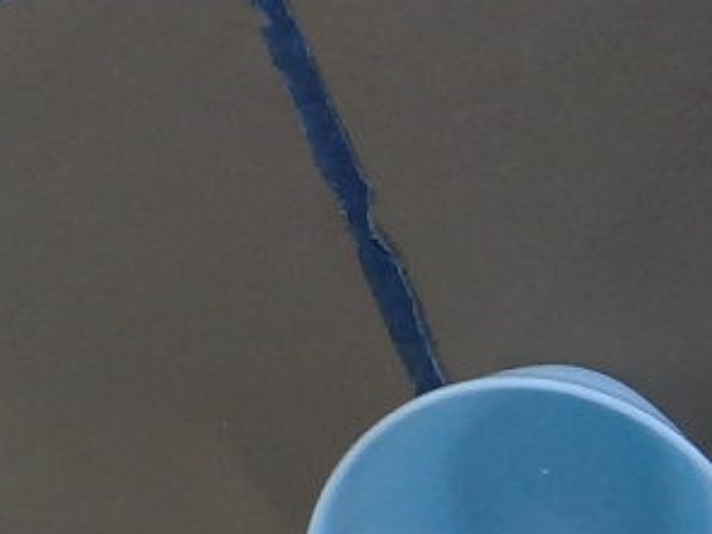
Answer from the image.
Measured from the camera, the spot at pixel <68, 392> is 11.8 in away.
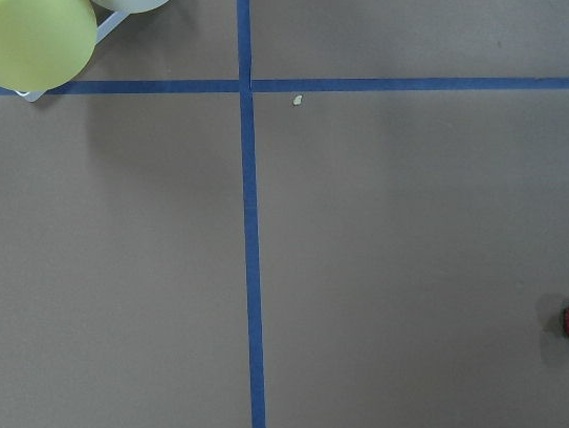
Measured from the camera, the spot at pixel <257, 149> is 14.3 in away.
